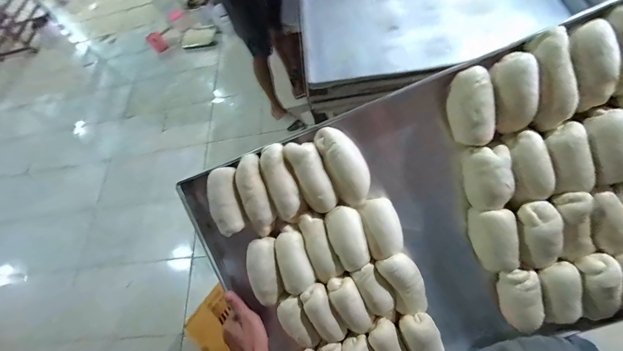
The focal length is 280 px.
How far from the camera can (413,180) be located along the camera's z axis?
1.852 ft

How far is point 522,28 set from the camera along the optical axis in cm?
72.0

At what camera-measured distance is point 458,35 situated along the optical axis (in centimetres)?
75.5

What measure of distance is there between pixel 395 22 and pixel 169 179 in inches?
78.56

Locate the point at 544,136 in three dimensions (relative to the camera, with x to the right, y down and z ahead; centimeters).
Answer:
(33.2, -5.6, 39.8)

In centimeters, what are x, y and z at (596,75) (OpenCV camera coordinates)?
(35.6, -12.5, 34.8)

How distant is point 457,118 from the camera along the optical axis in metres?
0.391

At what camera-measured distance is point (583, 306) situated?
421 millimetres

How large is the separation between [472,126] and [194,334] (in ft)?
4.411

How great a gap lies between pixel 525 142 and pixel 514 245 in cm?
15.0

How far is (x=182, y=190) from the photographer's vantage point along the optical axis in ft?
1.480

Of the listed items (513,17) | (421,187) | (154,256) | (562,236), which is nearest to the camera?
(562,236)

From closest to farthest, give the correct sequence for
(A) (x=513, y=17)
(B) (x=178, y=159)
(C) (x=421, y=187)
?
(C) (x=421, y=187), (A) (x=513, y=17), (B) (x=178, y=159)

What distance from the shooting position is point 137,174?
2.122 meters

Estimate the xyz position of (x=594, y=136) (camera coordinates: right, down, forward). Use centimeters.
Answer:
(38.0, -5.2, 37.4)

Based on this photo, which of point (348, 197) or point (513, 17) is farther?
point (513, 17)

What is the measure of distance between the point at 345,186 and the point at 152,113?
2362mm

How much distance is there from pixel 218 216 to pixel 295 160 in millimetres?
151

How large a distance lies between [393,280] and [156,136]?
2284mm

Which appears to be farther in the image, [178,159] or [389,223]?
[178,159]

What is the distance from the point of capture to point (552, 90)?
1.178 feet

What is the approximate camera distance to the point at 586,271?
0.402 metres

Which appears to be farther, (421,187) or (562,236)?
(421,187)
